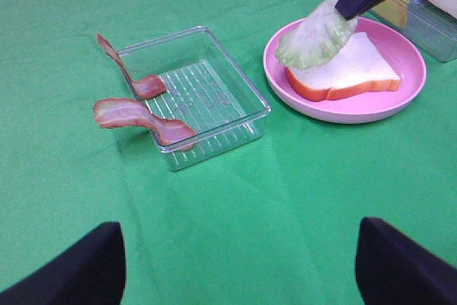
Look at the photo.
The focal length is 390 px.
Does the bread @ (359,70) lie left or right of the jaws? right
